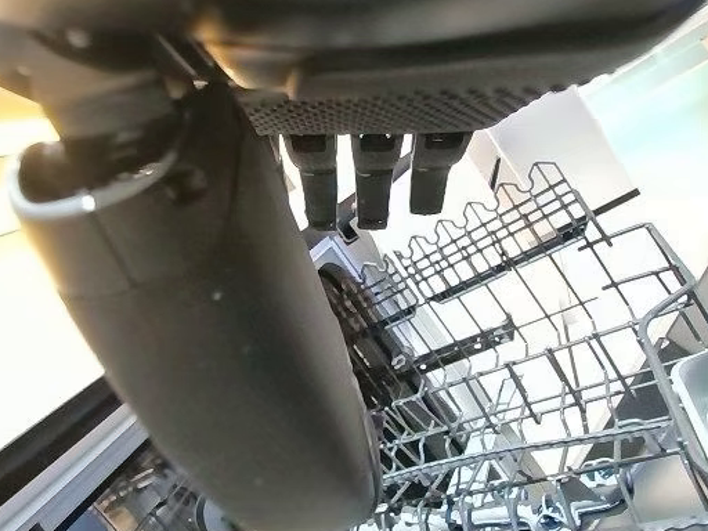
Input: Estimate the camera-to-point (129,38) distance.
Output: Point (129,38) sits about 45 millimetres away.
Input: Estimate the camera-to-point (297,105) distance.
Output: Point (297,105) sits about 66 millimetres away.
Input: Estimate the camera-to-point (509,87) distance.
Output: Point (509,87) sits about 68 millimetres away.
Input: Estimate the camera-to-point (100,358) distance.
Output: Point (100,358) sits about 69 millimetres away.
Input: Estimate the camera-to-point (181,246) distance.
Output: Point (181,246) sits about 55 millimetres away.
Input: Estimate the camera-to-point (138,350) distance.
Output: Point (138,350) sits about 62 millimetres away.
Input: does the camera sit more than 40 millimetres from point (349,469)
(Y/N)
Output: Y
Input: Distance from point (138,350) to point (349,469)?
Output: Roughly 55 millimetres.
